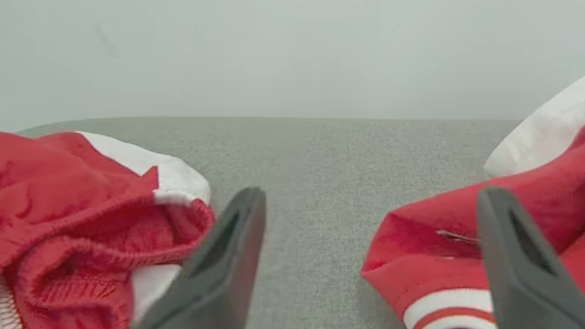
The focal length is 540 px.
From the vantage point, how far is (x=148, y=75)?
587 millimetres

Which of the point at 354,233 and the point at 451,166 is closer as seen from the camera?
the point at 354,233

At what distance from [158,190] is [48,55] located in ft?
1.334

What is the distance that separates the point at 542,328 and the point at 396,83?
51.4 cm

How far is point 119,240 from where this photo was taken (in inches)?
9.74

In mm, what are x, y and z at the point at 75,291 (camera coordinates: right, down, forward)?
(-83, 49, 219)

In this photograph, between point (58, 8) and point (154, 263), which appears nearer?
point (154, 263)

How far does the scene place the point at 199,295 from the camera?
0.082 metres

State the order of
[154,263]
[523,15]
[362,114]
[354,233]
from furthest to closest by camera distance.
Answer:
[362,114]
[523,15]
[354,233]
[154,263]

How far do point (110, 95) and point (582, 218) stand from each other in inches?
20.55

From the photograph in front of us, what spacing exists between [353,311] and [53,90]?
48.9 cm

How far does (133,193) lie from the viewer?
9.69 inches

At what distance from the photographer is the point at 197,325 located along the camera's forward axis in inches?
3.10

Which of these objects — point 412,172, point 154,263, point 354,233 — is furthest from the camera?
point 412,172

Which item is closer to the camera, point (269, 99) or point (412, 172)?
point (412, 172)

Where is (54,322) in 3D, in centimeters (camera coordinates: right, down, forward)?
(-9.1, 6.1, 21.9)

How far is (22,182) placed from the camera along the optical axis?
0.815ft

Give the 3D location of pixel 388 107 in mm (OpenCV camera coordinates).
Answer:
(105, -63, 579)

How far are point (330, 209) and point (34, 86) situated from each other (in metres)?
0.439

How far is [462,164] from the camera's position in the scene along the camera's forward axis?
33.7 centimetres

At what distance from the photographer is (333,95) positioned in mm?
579

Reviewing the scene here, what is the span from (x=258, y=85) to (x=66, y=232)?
37.4 centimetres

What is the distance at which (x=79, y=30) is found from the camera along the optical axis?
57.2cm
